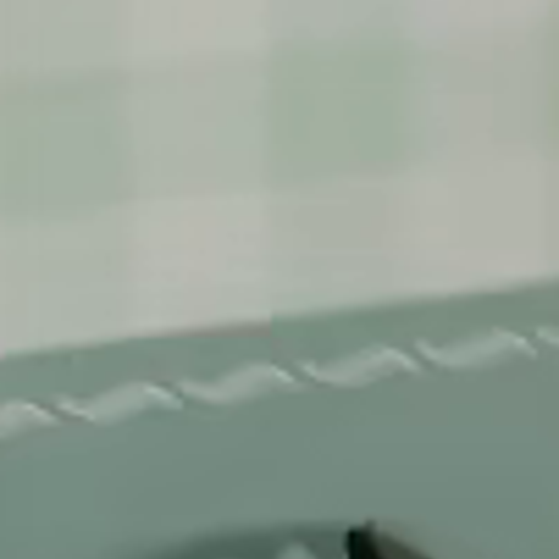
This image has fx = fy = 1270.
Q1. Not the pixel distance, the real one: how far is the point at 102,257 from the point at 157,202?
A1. About 23 mm

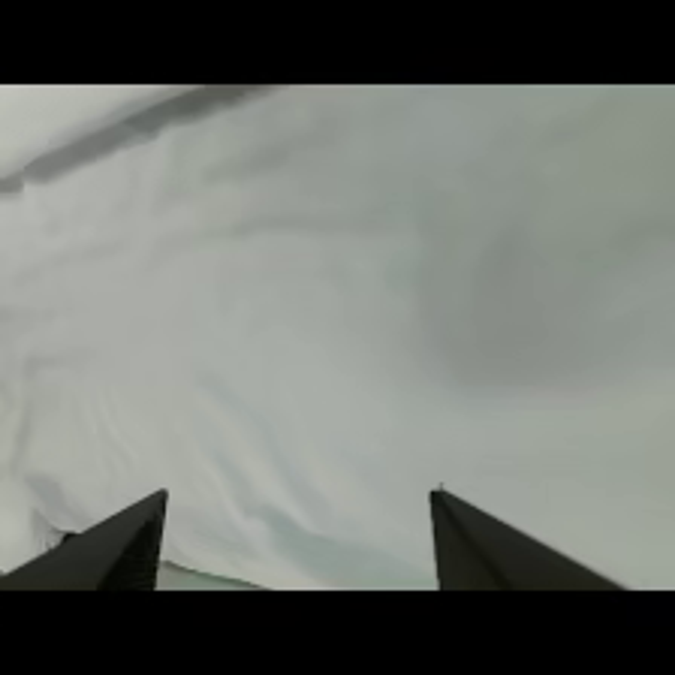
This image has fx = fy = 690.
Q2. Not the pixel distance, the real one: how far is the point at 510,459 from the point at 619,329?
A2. About 56 mm

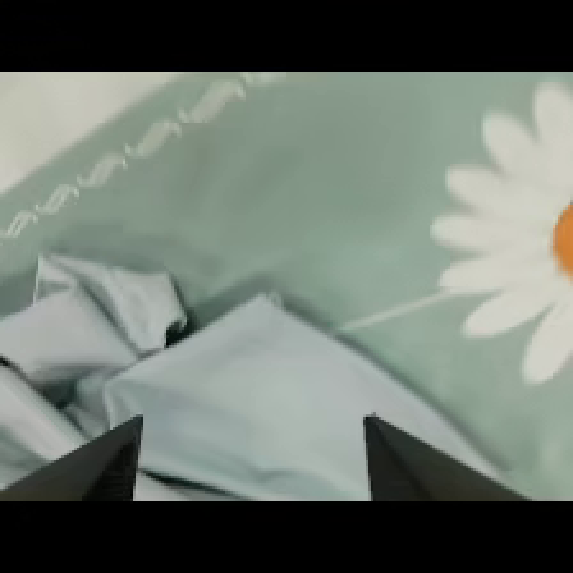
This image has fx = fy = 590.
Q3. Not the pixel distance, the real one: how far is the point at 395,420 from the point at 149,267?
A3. About 147 mm

